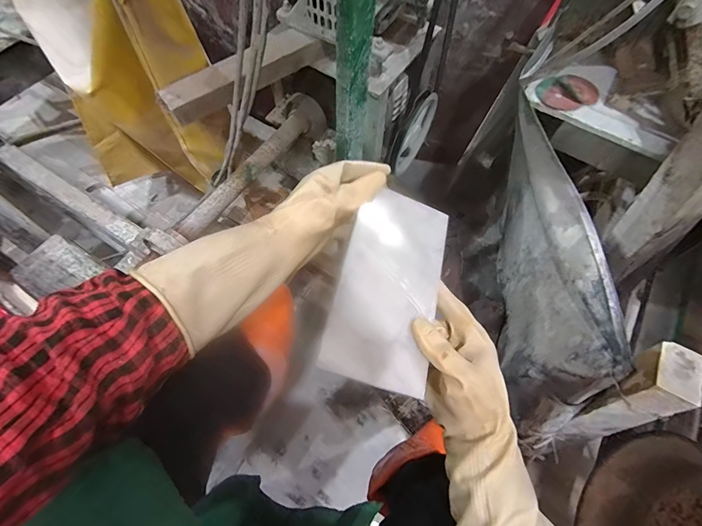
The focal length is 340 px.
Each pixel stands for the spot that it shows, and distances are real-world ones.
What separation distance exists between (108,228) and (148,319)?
27.71 inches

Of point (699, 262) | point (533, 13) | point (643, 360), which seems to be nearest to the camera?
point (643, 360)

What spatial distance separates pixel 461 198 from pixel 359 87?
3.470 feet

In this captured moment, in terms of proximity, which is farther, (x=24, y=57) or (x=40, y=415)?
(x=24, y=57)

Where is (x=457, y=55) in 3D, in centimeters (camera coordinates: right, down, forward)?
(30.7, -60.2, 98.7)

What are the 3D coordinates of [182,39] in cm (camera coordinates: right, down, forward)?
(-29.3, -38.7, 59.1)

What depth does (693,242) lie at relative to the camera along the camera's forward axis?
2.456 feet

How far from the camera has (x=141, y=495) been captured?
10.93 inches

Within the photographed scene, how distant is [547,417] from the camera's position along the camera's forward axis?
0.618 metres

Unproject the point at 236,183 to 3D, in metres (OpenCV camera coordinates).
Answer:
(-0.228, -0.160, 0.683)

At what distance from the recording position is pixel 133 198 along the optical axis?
1366mm

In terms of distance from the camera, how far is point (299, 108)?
0.751m

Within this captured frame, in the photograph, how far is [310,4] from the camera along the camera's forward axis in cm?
60.6

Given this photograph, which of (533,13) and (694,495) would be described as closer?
(694,495)

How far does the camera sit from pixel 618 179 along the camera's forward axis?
1.402 meters

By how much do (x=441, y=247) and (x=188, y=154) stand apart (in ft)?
2.128

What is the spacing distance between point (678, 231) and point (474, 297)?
2.017ft

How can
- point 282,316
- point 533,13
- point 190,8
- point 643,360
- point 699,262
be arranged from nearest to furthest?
point 643,360 < point 282,316 < point 699,262 < point 533,13 < point 190,8

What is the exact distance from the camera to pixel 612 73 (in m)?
0.740

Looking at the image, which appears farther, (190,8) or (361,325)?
(190,8)

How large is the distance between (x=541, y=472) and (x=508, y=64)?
1238 millimetres

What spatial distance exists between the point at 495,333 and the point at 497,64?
79.4 cm

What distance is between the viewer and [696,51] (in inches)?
21.86
